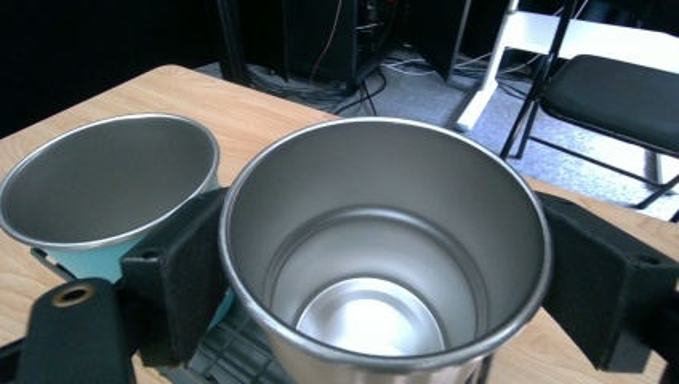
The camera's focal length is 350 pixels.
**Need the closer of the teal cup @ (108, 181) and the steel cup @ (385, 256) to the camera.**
I'd say the steel cup.

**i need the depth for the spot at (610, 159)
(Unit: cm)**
The camera is 135.7 centimetres from the spot at (610, 159).

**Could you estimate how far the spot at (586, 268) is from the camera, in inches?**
Its depth is about 2.7 inches.

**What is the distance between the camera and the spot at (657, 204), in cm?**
119.4 centimetres or so.

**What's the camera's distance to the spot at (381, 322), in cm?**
The spot at (381, 322) sits about 12.0 centimetres away.

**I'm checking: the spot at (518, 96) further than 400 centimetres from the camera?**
No.

